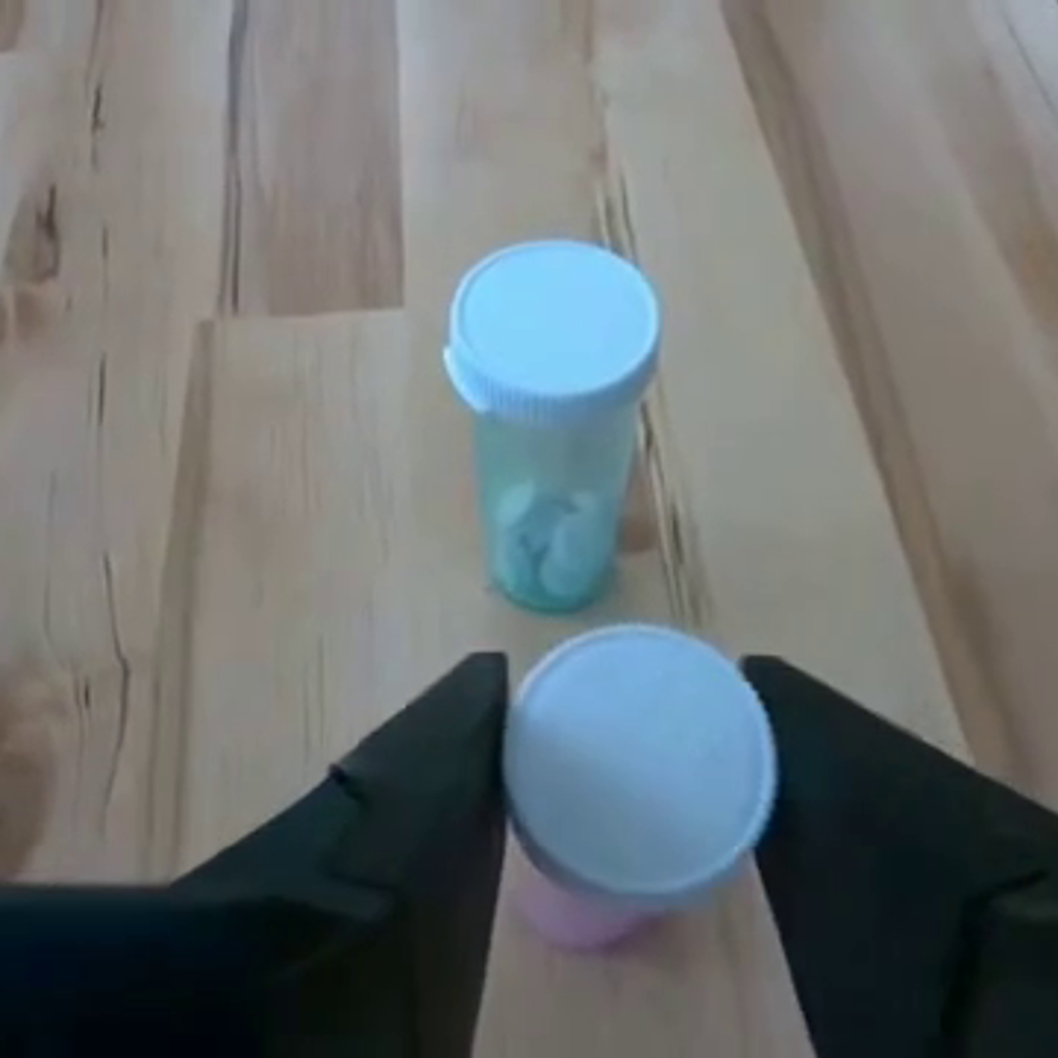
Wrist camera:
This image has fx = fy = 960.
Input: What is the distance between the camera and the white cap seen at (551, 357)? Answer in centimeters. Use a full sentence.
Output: From where the picture was taken, the white cap seen at (551, 357) is about 11.7 cm away.
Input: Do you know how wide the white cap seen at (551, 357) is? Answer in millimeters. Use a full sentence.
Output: The width of the white cap seen at (551, 357) is 26 mm.
